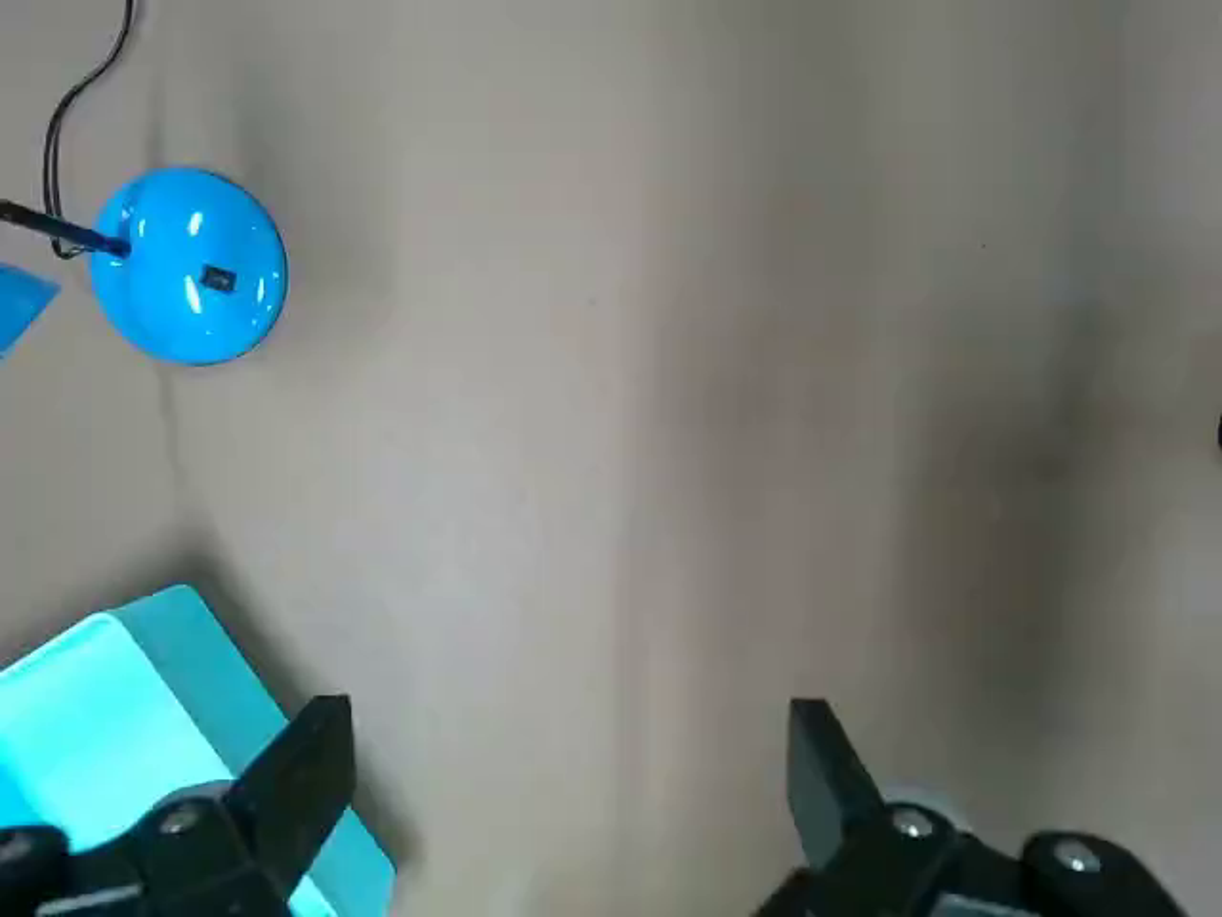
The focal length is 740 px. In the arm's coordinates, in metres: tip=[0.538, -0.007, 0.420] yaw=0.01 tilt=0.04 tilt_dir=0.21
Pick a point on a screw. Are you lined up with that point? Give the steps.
Screw: at (1072, 851)
Going straight down, the gripper lands at: (591, 469)
Offset right in the picture ≈ 0.063 m
Offset up in the picture ≈ 0.012 m (as if seen from straight overhead; perspective puts the point's pixel below the landing spot)
Picture right, in the arm's axes = (cos(yaw), sin(yaw)) = (cos(0.01), sin(0.01)) = (1.000, 0.010)
Picture up, in the arm's axes = (-sin(yaw), cos(yaw)) = (-0.010, 1.000)
Move = offset right × picture right + offset up × picture up = 0.063 × (1.000, 0.010) + 0.012 × (-0.010, 1.000) = (0.063, 0.013) m
Goal = tip + move = (0.538, -0.007) + (0.063, 0.013) = (0.601, 0.006) m
Length of the move = √(0.063² + 0.013²) = 0.064 m
Lined up (within 0.02 m)? 0.064 ≥ 0.02, so no
